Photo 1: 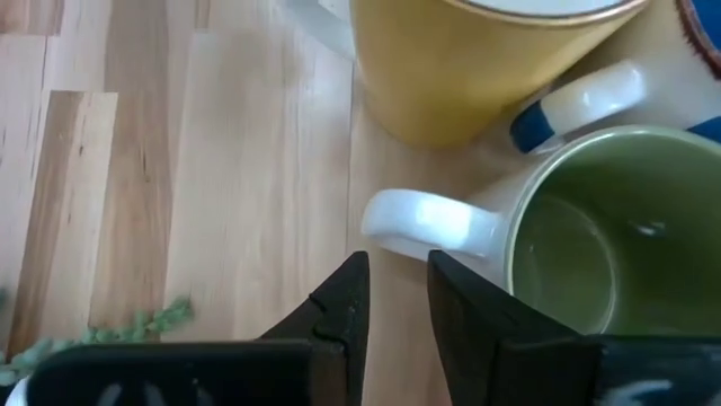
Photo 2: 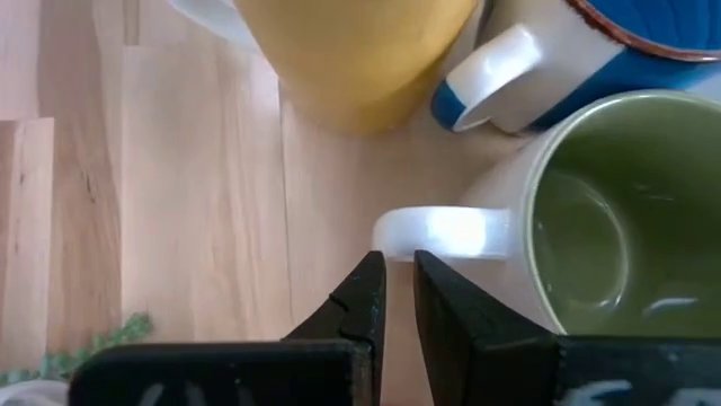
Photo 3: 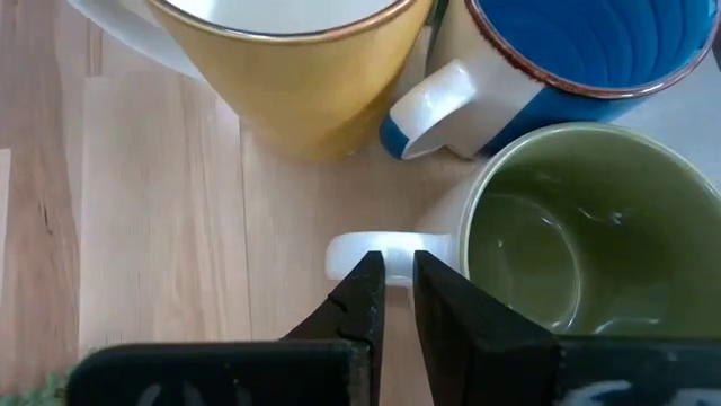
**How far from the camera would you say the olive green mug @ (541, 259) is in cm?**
20.1 centimetres

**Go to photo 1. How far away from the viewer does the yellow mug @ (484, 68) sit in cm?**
10.7 centimetres

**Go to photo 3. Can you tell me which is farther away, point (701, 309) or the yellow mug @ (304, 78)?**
point (701, 309)

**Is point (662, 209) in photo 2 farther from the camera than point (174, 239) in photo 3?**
no

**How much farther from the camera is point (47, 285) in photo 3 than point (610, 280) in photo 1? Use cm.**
4.4 centimetres

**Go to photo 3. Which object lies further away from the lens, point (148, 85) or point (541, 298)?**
point (148, 85)

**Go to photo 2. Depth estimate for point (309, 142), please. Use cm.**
19.7 centimetres

